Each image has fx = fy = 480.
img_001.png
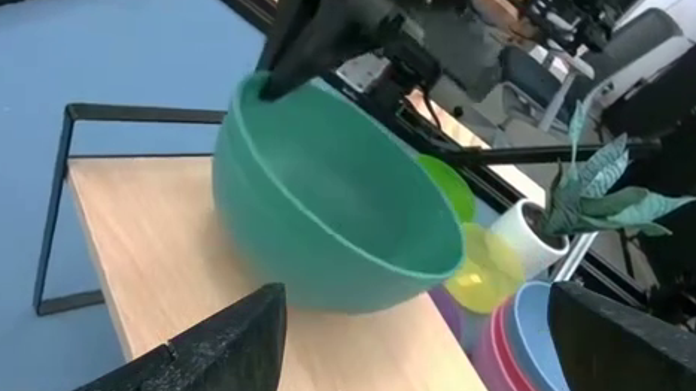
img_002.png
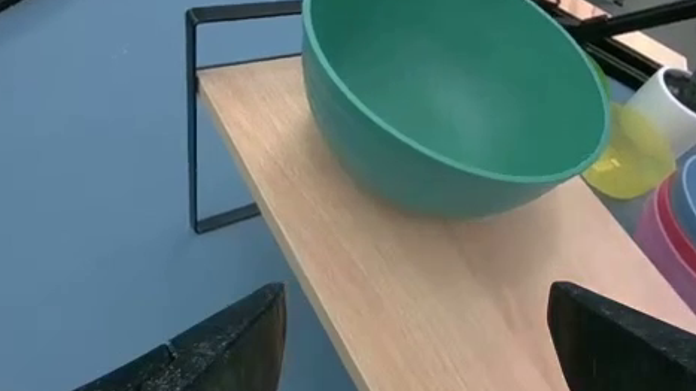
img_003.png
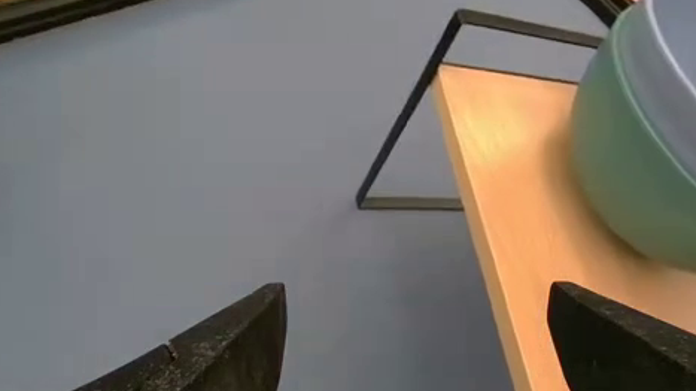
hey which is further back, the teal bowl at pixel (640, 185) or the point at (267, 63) point at (267, 63)
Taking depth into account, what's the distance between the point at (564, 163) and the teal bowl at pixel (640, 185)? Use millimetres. 72
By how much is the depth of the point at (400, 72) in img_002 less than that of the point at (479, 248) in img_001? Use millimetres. 341
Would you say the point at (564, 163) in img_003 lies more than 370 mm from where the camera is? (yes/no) No
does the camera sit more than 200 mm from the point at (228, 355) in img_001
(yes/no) No
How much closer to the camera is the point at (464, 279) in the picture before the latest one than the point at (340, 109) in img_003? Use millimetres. 200
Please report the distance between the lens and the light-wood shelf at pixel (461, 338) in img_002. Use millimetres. 215
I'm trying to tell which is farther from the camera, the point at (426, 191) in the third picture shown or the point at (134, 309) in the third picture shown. point at (426, 191) in the third picture shown
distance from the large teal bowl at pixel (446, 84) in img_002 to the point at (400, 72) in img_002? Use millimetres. 29
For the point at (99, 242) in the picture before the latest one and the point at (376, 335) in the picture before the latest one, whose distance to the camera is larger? point at (99, 242) in the picture before the latest one
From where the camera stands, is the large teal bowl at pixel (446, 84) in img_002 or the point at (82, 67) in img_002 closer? large teal bowl at pixel (446, 84) in img_002
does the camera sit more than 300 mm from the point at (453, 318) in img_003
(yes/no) Yes
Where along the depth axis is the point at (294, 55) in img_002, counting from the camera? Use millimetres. 295
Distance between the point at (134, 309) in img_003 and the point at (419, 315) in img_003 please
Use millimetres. 195
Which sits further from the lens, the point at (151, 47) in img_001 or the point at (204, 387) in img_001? point at (151, 47) in img_001
